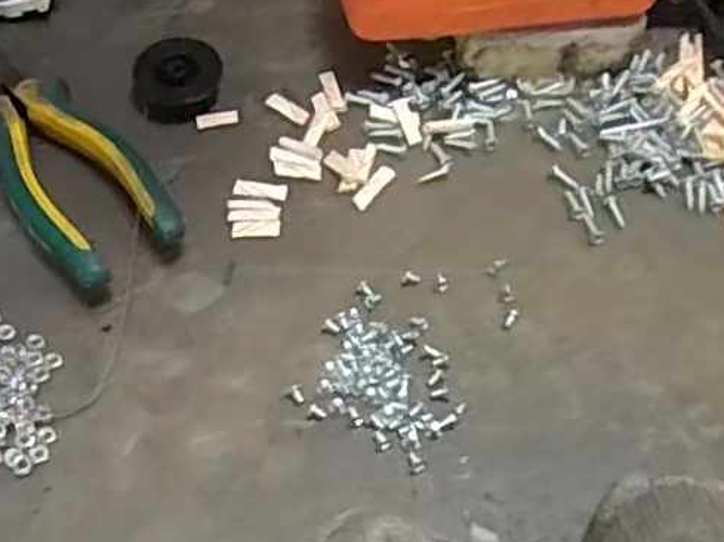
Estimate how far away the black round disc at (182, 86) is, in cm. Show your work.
Endpoints: (132, 75), (222, 75)
Physical size ≈ 4.0 cm
Size in pixels = 222 - 132 = 90 px
Focal length ≈ 890 px
Distance from the camera = focal length · physical size / size in pixels = 890 · 4.0 / 90 = 39.6 cm
